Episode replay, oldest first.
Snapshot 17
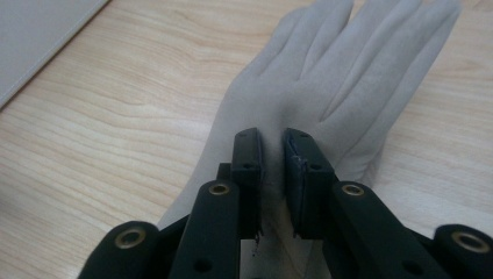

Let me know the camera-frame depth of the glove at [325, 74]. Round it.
I'd say 12 cm.
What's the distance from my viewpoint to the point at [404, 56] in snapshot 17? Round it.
Roughly 11 cm.
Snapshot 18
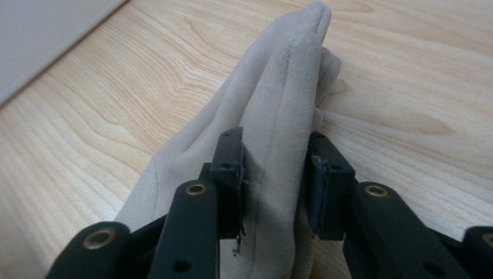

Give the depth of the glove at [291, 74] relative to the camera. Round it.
The glove at [291, 74] sits about 8 cm away.
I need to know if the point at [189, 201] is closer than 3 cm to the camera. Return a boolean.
False
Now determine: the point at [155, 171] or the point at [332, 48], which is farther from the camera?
It's the point at [332, 48].
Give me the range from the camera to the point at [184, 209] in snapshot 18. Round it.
Somewhere near 6 cm.
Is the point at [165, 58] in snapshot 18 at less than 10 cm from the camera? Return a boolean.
False
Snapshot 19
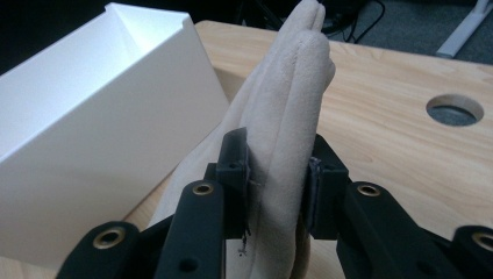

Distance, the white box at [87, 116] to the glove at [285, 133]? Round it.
~22 cm
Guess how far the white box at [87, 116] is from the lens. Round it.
23 cm or so.
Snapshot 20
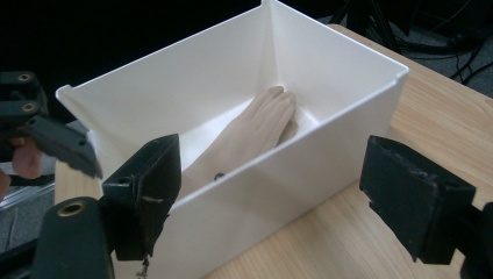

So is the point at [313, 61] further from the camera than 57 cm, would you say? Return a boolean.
False
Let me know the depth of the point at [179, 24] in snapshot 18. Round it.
20 cm.
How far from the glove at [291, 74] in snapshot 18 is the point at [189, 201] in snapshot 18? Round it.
5 cm
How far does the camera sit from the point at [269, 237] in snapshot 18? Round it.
Roughly 8 cm.
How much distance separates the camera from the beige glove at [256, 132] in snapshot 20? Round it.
33 cm, roughly.
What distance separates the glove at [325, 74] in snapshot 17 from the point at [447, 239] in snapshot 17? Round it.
About 9 cm.
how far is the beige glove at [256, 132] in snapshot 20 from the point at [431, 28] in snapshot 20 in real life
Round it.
It comes to 150 cm.
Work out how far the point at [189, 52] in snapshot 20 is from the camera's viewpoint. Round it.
32 cm, roughly.
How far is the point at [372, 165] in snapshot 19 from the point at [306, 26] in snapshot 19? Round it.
I'd say 22 cm.
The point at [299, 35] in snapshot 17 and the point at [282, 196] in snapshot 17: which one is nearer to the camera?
The nearer one is the point at [282, 196] in snapshot 17.
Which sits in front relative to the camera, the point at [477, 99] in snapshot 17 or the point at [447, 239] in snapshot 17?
I'd say the point at [447, 239] in snapshot 17.
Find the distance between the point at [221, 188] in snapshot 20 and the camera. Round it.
The camera is 17 cm from the point at [221, 188] in snapshot 20.
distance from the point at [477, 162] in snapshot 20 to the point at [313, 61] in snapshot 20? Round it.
roughly 22 cm
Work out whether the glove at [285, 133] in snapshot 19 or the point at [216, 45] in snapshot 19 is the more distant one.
The farther one is the point at [216, 45] in snapshot 19.
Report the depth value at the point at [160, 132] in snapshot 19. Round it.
Roughly 29 cm from the viewpoint.
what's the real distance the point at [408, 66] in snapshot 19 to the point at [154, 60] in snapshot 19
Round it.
About 32 cm apart.
